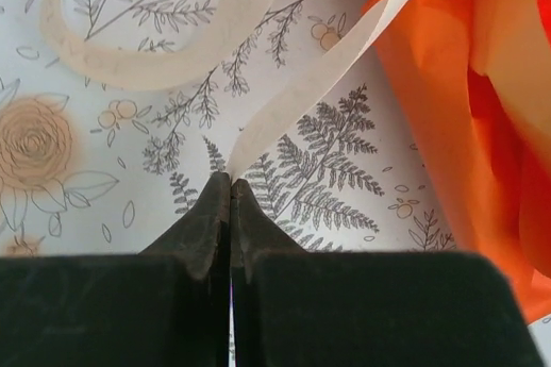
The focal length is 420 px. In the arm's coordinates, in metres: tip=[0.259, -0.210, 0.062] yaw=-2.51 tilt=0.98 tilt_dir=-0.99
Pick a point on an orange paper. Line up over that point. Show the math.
Orange paper: pixel (476, 53)
Spot straight below the gripper: (224, 182)
Offset right in the picture ≈ 0.078 m
Offset up in the picture ≈ 0.042 m
Picture right, in the arm's axes = (cos(yaw), sin(yaw)) = (cos(-2.51), sin(-2.51)) = (-0.807, -0.590)
Picture up, in the arm's axes = (-sin(yaw), cos(yaw)) = (0.590, -0.807)
Move = offset right · picture right + offset up · picture up = 0.078 · (-0.807, -0.590) + 0.042 · (0.590, -0.807) = (-0.038, -0.080) m
Target = tip + move = (0.259, -0.210) + (-0.038, -0.080) = (0.221, -0.290) m
Distance to move = √((-0.038)² + (-0.080)²) = 0.089 m
Lined up already (within 0.02 m)? 0.089 ≥ 0.02, so no
